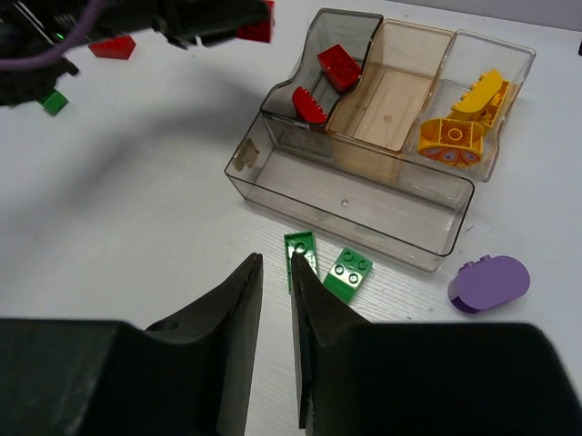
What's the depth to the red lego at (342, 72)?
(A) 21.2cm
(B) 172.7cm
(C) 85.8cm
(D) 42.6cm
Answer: D
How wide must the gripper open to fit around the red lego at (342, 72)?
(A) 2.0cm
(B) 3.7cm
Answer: B
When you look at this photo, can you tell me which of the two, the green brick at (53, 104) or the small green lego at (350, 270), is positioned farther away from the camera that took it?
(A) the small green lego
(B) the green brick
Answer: B
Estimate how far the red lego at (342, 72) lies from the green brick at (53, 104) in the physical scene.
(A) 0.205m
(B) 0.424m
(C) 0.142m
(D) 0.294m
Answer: B
